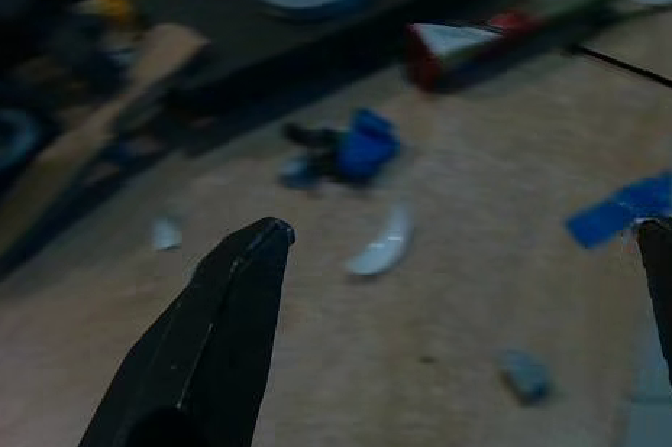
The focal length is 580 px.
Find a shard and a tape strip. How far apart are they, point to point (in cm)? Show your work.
Shard: at (380, 243), depth ≈ 25.0 cm
Tape strip: at (619, 211), depth ≈ 25.4 cm
Difference in the image plane ≈ 10.6 cm
Depth difference = 25.4 − 25.0 = 0.4 cm
Total distance = √(difference in the image plane² + depth difference²) = √(10.6² + 0.4²) = 10.6 cm
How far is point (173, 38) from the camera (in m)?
0.30
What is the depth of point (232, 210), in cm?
27.2
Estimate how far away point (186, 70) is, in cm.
28.6
